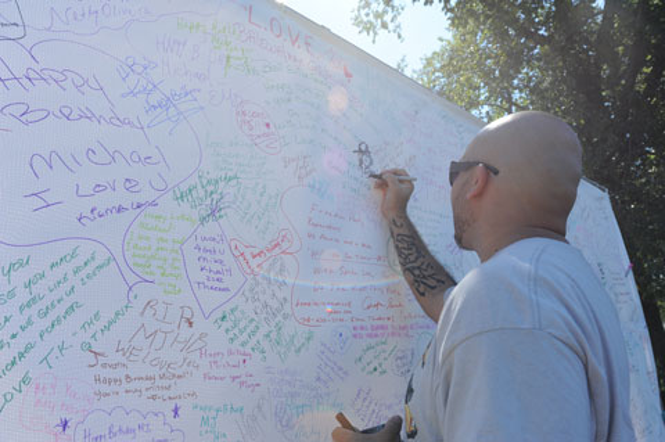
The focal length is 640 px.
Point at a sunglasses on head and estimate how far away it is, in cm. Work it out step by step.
Pixel: (466, 166)
Endpoints: (448, 171), (496, 168)
Size in pixels = sqrt((496 - 448)^2 + (171 - 168)^2) = 48 px
Physical size ≈ 9.0 cm
Distance = focal length * physical size / size in pixels = 640 * 9.0 / 48 = 120.0 cm
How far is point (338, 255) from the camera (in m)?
1.51
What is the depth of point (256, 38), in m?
1.41
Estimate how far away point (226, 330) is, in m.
1.22
